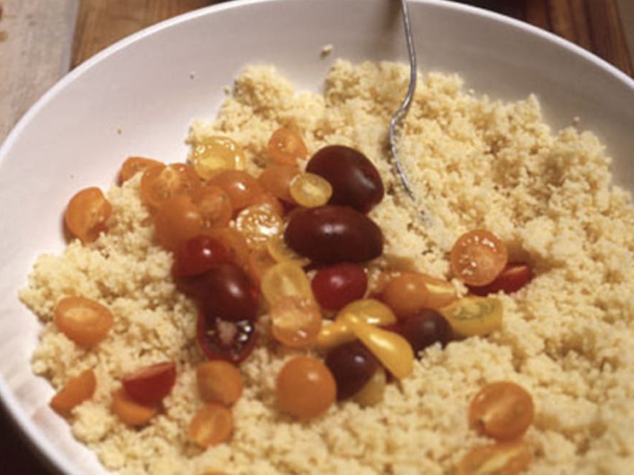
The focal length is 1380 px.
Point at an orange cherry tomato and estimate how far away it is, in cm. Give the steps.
Position in the image: (501, 410)
Endpoints: (468, 415), (533, 406)
Size in the image = √((533 - 468)² + (415 - 406)²) = 66 px
Real size ≈ 2.3 cm
Depth = focal length × real size / size in the image = 1380 × 2.3 / 66 = 48.1 cm
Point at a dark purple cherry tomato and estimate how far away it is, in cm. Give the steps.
Position in the image: (333, 234)
Endpoints: (285, 229), (382, 242)
Size in the image = √((382 - 285)² + (242 - 229)²) = 98 px
Real size ≈ 3.7 cm
Depth = focal length × real size / size in the image = 1380 × 3.7 / 98 = 52.1 cm
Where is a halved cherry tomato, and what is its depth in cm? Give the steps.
Position in the image: (477, 257)
Endpoints: (453, 273), (503, 242)
Size in the image = √((503 - 453)² + (273 - 242)²) = 59 px
Real size ≈ 2.3 cm
Depth = focal length × real size / size in the image = 1380 × 2.3 / 59 = 53.8 cm
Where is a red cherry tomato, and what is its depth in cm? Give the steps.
Position in the image: (225, 338)
Endpoints: (196, 331), (255, 345)
Size in the image = √((255 - 196)² + (345 - 331)²) = 61 px
Real size ≈ 2.2 cm
Depth = focal length × real size / size in the image = 1380 × 2.2 / 61 = 49.8 cm
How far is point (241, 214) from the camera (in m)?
0.547
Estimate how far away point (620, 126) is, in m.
0.561
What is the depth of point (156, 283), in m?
0.523
